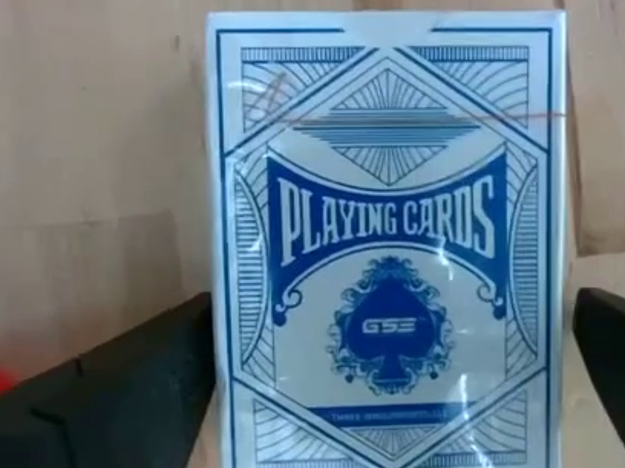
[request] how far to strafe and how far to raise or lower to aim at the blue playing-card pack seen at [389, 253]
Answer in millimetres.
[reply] 6 mm to the left, 23 mm up
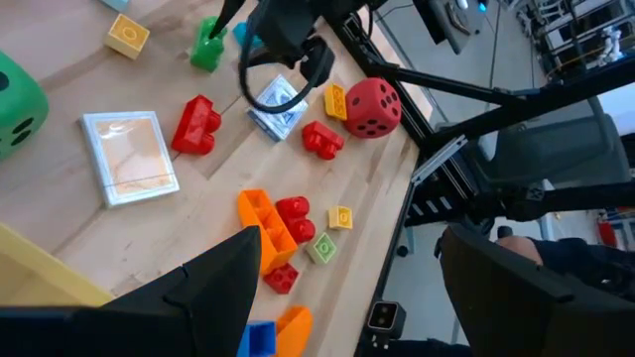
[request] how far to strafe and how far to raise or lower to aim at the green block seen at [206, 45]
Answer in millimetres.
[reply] 151 mm to the left, 79 mm up
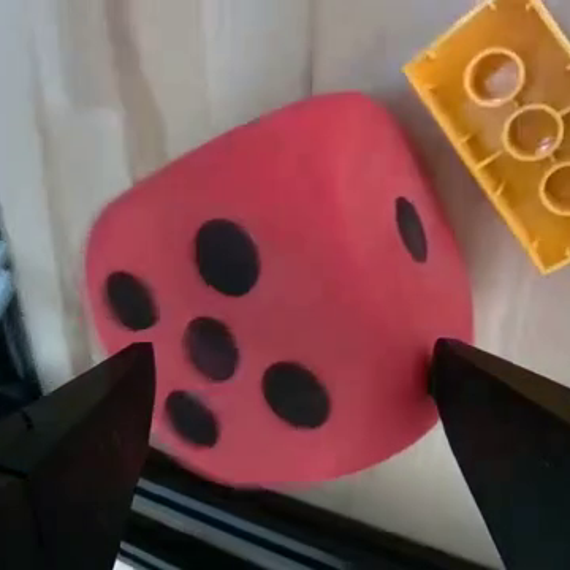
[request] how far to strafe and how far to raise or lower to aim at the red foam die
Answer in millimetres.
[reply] 7 mm to the left, 12 mm up
